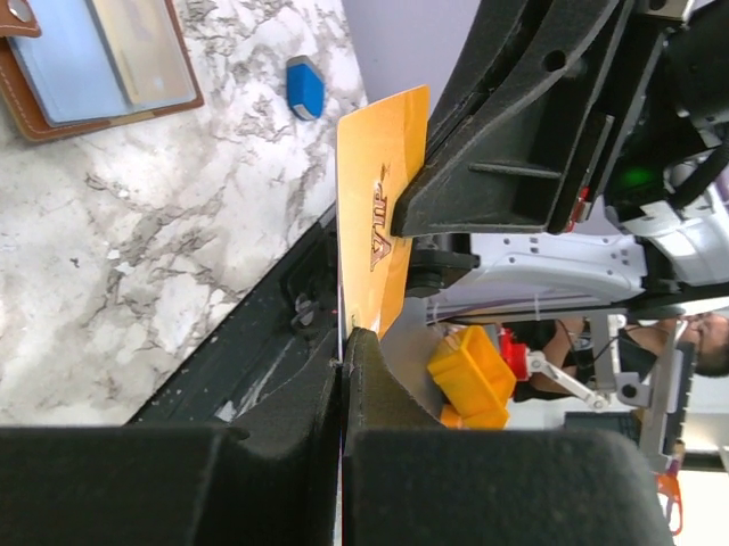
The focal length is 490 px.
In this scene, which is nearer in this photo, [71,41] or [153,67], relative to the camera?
[71,41]

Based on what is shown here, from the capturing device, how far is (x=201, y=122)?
0.36 m

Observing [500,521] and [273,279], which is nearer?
[500,521]

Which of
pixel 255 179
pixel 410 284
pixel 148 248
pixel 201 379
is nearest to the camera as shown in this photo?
pixel 148 248

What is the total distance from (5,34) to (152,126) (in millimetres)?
117

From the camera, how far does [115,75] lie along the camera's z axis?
0.924 ft

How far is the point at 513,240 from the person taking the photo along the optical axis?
0.47 metres

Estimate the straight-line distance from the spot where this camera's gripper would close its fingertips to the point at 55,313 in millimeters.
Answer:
181

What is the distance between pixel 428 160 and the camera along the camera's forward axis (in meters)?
0.16

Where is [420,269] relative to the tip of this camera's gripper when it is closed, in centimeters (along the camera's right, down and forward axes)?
(5.6, -2.4, 29.8)

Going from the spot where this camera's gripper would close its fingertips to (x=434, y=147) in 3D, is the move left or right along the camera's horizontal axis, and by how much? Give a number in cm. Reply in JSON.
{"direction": "right", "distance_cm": 2.9}

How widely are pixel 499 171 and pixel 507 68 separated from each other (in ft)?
0.12

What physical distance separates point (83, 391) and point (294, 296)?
0.702 feet

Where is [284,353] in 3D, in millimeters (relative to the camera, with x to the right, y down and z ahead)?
(-71, 71, 435)

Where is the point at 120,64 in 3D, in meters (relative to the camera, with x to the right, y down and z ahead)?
(-0.141, -0.120, 0.286)

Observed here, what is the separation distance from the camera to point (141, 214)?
0.31 metres

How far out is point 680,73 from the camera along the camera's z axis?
229 millimetres

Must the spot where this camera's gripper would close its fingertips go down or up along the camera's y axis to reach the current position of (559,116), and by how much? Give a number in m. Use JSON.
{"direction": "up", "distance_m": 0.080}

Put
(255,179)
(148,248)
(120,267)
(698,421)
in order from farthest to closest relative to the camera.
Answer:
(698,421)
(255,179)
(148,248)
(120,267)

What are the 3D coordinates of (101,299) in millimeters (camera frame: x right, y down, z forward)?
(-145, 15, 274)

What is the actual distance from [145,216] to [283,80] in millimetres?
238

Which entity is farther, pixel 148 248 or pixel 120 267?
pixel 148 248

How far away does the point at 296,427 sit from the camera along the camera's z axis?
7.7cm

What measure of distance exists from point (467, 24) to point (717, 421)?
2609mm

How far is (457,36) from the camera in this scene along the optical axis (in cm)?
65.1

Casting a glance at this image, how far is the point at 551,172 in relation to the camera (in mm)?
191

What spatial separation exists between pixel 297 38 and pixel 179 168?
0.834 ft
